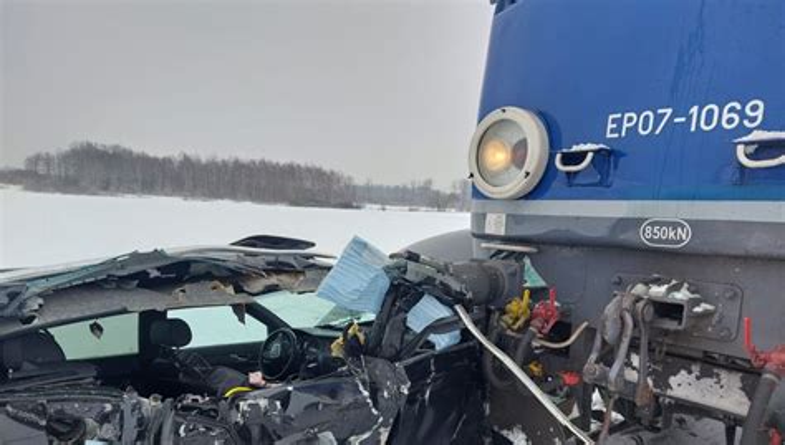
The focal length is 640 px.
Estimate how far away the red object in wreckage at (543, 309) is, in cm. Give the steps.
Edges: (556, 292), (531, 327)
Actual size ≈ 15.0 cm
Size in the image = √((556 − 531)² + (327 − 292)²) = 43 px
Distance = focal length × actual size / size in the image = 640 × 15.0 / 43 = 223.3 cm
